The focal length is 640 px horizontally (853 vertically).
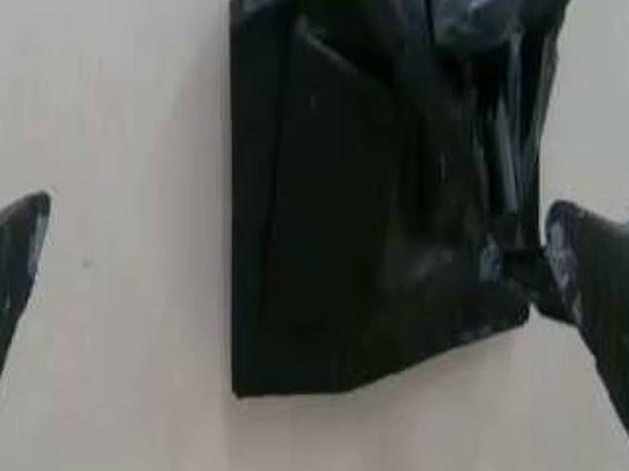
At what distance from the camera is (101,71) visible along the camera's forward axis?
45.4 cm

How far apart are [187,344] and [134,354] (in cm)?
4.5

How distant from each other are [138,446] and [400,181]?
0.28m

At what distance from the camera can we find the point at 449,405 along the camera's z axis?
663mm

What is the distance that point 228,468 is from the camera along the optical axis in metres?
0.58

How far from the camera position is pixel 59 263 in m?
0.48

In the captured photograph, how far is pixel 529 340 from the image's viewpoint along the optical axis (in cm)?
68.1

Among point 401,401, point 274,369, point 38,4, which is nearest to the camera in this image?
point 38,4

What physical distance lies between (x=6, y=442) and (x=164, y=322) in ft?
0.48

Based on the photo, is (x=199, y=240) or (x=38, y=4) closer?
(x=38, y=4)

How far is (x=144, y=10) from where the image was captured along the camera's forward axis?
0.46 meters

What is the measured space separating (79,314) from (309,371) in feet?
0.62

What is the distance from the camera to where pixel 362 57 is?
465 mm

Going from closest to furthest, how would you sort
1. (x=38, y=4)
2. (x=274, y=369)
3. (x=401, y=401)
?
(x=38, y=4)
(x=274, y=369)
(x=401, y=401)

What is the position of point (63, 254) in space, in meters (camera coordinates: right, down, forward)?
(-0.195, 0.011, 0.478)

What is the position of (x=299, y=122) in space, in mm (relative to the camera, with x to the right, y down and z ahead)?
(-12, -62, 467)

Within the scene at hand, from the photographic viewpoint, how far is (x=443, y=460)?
680 mm

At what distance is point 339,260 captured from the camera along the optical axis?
1.667 feet

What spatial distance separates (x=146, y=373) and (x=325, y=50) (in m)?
0.25

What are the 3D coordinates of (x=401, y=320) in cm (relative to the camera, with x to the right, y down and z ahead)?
(7.1, 5.3, 54.8)

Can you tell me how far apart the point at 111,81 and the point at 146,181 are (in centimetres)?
6.5

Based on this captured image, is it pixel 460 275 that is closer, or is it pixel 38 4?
pixel 38 4
